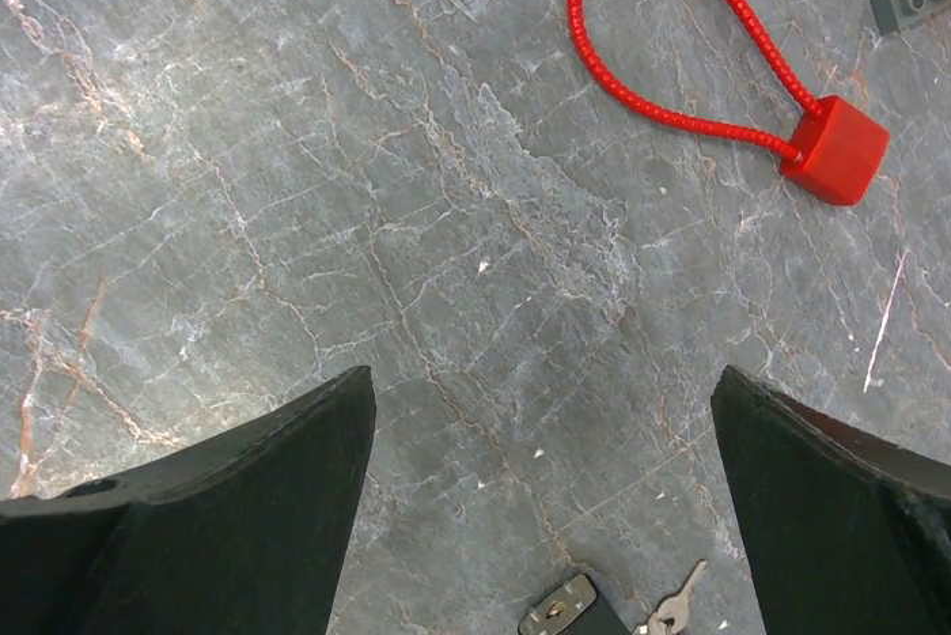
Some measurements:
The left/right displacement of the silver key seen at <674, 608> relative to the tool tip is two inches right.
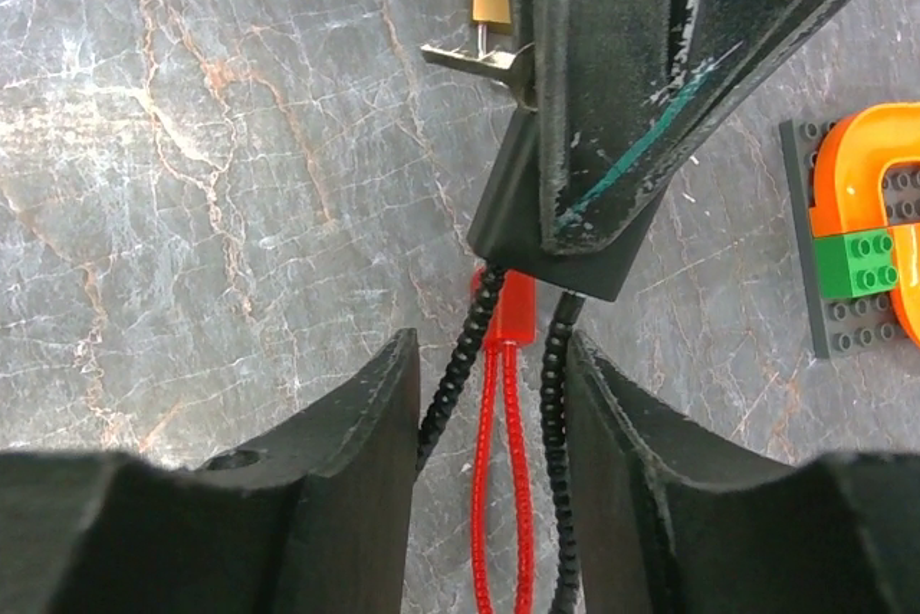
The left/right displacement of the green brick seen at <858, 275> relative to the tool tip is seven inches right.
